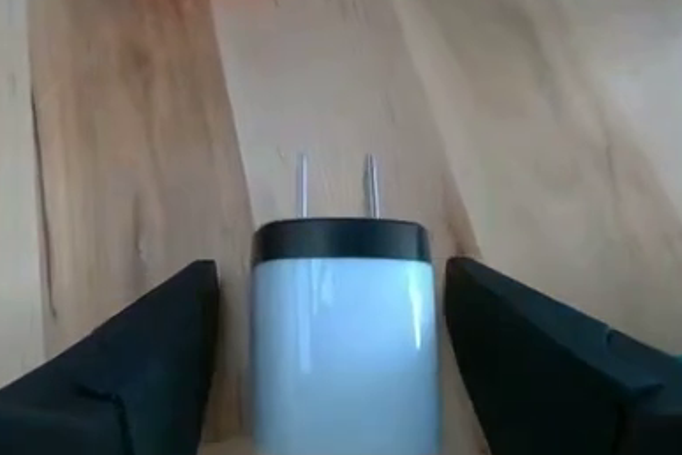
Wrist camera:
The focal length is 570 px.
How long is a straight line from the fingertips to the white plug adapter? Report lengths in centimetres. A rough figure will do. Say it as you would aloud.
Three centimetres
